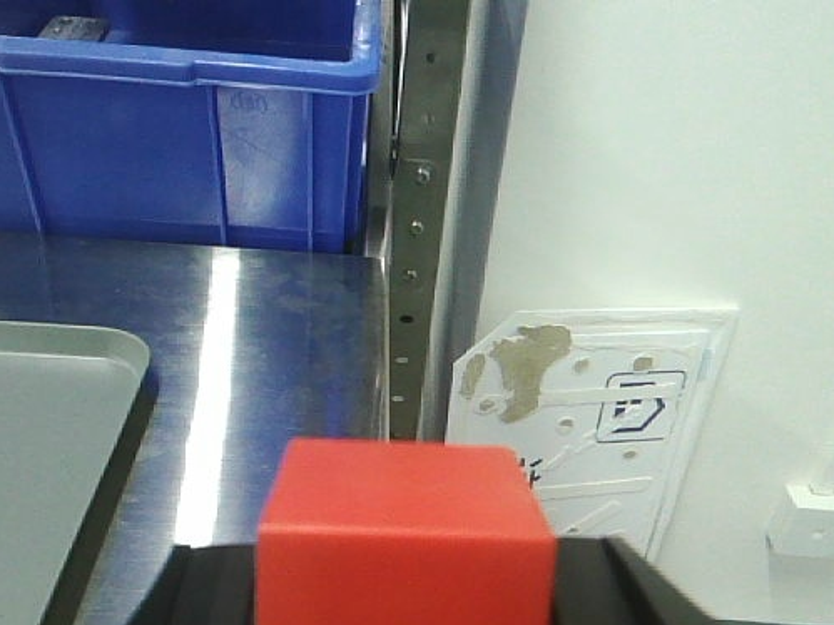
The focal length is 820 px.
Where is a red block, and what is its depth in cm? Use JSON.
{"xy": [406, 552], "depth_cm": 9.0}
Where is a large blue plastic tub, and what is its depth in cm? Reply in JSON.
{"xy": [206, 124], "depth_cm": 53.9}
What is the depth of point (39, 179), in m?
0.571
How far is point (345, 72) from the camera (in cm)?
50.8
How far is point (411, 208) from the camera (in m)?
0.718
